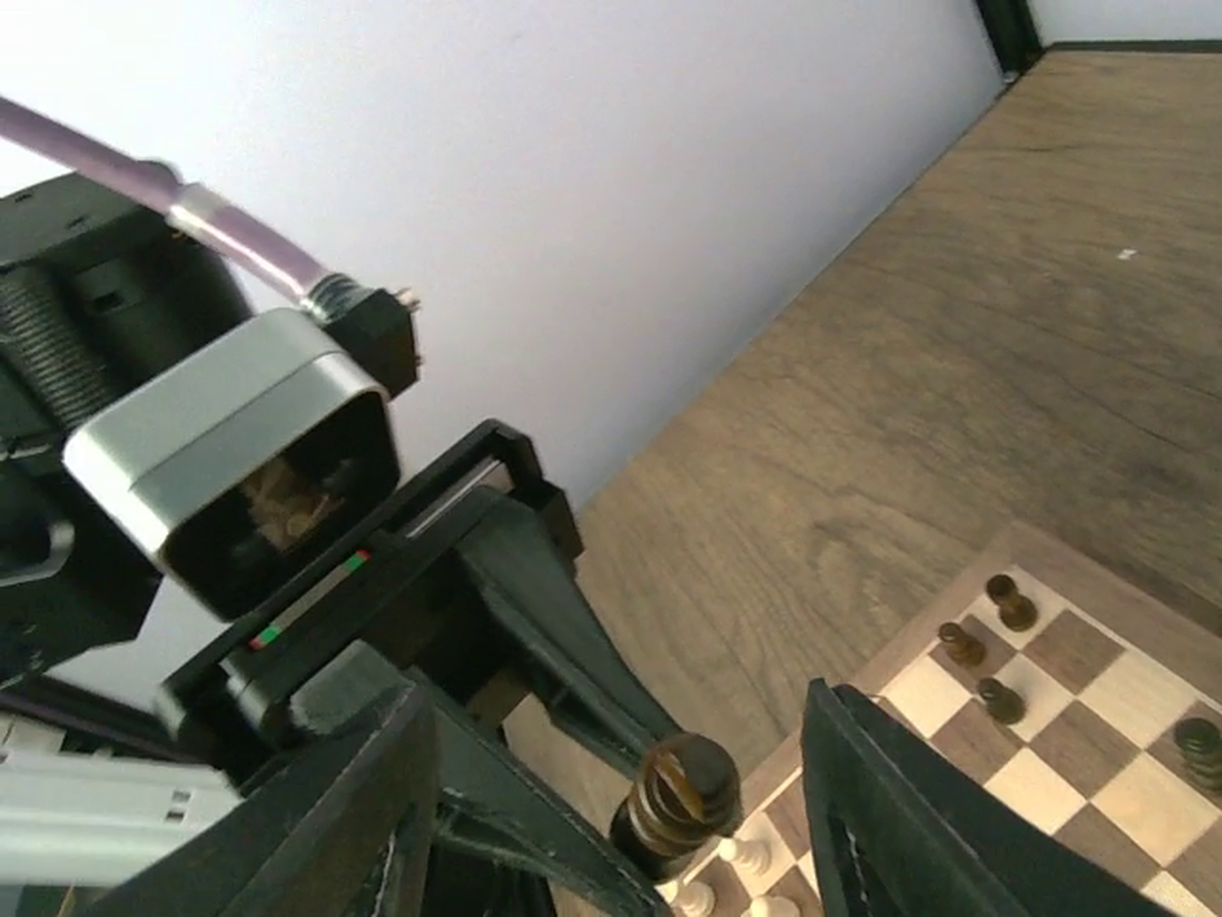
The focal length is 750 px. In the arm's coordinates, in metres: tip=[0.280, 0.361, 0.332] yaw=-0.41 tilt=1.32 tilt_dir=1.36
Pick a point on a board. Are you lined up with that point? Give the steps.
Board: pixel (1110, 669)
Going straight down, the gripper lands at: (738, 804)
Error right in the picture ~ 0.053 m
Error up in the picture ~ 0.127 m
Picture right, in the arm's axes = (cos(yaw), sin(yaw)) = (cos(-0.41), sin(-0.41)) = (0.917, -0.399)
Picture up, in the arm's axes = (-sin(yaw), cos(yaw)) = (0.399, 0.917)
Move = error right * picture right + error up * picture up = 0.053 * (0.917, -0.399) + 0.127 * (0.399, 0.917) = (0.099, 0.095) m
New position = tip + move = (0.280, 0.361) + (0.099, 0.095) = (0.379, 0.456) m
Distance to move = sqrt(0.099**2 + 0.095**2) = 0.137 m
Lined up (within 0.02 m)? 0.137 >= 0.02, so no
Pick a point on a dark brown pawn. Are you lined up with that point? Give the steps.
Dark brown pawn: pixel (1020, 612)
Going straight down, the gripper lands at: (738, 804)
Error right in the picture ~ 0.031 m
Error up in the picture ~ 0.160 m
Picture right, in the arm's axes = (cos(yaw), sin(yaw)) = (cos(-0.41), sin(-0.41)) = (0.917, -0.399)
Picture up, in the arm's axes = (-sin(yaw), cos(yaw)) = (0.399, 0.917)
Move = error right * picture right + error up * picture up = 0.031 * (0.917, -0.399) + 0.160 * (0.399, 0.917) = (0.092, 0.134) m
New position = tip + move = (0.280, 0.361) + (0.092, 0.134) = (0.372, 0.495) m
Distance to move = sqrt(0.092**2 + 0.134**2) = 0.163 m
Lined up (within 0.02 m)? 0.163 >= 0.02, so no
